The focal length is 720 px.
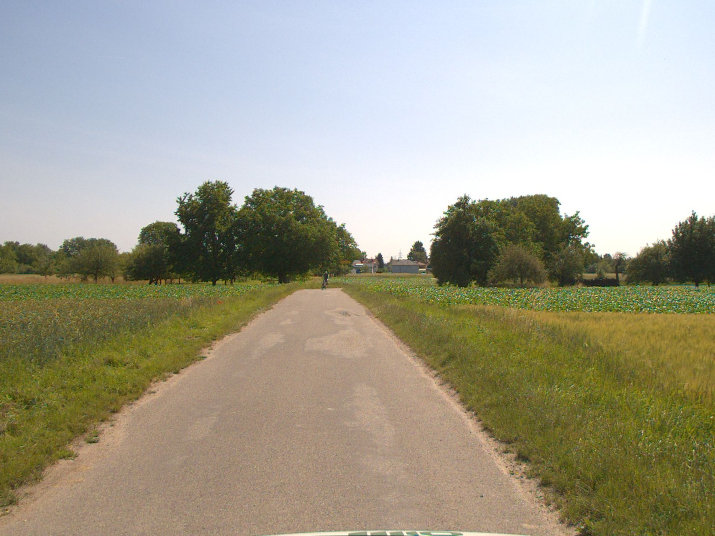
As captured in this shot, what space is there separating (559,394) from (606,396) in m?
0.68

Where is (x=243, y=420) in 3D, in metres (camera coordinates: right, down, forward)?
(-1.17, 1.49, 7.41)

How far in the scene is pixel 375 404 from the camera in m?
8.22

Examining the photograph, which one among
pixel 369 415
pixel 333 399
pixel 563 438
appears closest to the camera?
pixel 563 438

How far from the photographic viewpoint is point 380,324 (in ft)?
64.0

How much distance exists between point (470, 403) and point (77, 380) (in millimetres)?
5011

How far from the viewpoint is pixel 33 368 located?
9.71 meters

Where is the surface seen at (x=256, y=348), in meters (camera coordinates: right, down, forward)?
(-1.94, 1.47, 13.92)

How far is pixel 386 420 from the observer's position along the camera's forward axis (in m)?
7.36

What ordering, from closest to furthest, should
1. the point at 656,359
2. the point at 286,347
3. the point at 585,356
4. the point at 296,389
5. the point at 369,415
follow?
the point at 369,415, the point at 296,389, the point at 656,359, the point at 585,356, the point at 286,347

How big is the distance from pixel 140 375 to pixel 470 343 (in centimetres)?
500

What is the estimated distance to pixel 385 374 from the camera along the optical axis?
10447 mm

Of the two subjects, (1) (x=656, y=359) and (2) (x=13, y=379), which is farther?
(1) (x=656, y=359)

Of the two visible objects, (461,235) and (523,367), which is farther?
(461,235)

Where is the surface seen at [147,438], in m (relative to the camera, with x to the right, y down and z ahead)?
(-2.00, 1.54, 6.90)

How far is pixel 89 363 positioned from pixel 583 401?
7.03m

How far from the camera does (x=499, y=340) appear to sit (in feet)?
38.4

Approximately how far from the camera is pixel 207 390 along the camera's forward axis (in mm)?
9343

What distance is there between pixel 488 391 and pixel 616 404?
70.8 inches

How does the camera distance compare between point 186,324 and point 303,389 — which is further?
point 186,324

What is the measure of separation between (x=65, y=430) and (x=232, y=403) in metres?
2.04

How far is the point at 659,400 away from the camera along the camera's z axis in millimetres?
6901

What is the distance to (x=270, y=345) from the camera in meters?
14.3
